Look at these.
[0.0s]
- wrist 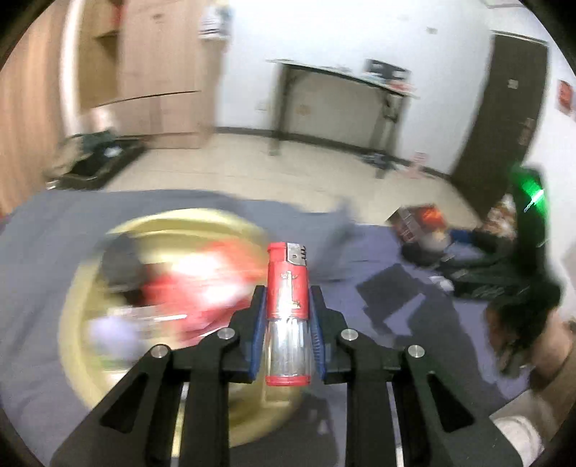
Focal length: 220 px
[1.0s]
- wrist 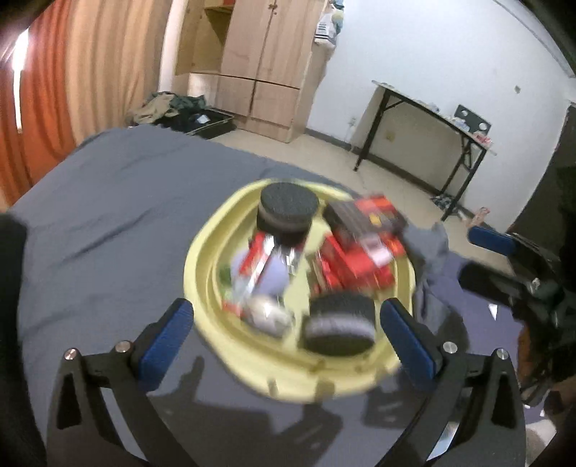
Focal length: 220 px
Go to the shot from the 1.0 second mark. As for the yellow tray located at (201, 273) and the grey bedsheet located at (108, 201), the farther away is the grey bedsheet.
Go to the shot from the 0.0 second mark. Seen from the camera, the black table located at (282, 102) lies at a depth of 4.9 ft.
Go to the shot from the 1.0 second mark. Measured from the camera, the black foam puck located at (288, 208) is 0.8 ft away.
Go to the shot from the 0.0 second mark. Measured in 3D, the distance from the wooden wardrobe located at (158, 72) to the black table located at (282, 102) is 3.2 ft.
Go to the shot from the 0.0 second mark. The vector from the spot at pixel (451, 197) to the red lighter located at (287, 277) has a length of 8.1 ft.
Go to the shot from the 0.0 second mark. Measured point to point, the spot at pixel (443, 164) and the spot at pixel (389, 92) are 3.7 ft apart.
